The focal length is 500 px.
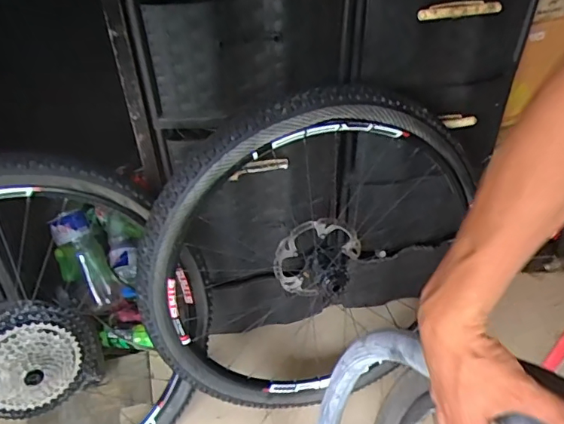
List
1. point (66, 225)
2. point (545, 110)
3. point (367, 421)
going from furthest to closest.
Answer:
1. point (66, 225)
2. point (367, 421)
3. point (545, 110)

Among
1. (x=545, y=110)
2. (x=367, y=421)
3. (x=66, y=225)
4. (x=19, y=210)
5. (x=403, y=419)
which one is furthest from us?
(x=66, y=225)

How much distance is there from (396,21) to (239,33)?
0.862 feet

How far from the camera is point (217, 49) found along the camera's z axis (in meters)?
0.755

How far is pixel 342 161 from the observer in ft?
3.129

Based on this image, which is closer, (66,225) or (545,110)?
(545,110)

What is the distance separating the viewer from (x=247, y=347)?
1153 millimetres

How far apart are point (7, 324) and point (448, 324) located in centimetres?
69.2

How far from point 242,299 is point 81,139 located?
56.0 cm

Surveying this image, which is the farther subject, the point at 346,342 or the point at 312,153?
the point at 346,342

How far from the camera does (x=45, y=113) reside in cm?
111.8

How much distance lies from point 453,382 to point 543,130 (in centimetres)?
20.4

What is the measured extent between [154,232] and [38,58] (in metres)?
0.426

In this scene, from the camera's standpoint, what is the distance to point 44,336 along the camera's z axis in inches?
32.03

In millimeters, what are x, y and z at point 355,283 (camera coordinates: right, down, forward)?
(178, 172, 1205)

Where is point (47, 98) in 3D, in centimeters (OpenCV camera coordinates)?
(-49.9, -24.2, 106.6)

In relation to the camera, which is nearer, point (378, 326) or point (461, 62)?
point (461, 62)

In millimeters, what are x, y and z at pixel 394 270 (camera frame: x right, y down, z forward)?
(276, 143, 1224)

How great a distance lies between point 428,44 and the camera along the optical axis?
85.6cm

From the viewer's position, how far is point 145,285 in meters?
0.826

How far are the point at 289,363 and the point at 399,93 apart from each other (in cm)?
65.9

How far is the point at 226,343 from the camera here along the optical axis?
1.152 metres

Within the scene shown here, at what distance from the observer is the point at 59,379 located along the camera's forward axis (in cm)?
83.8
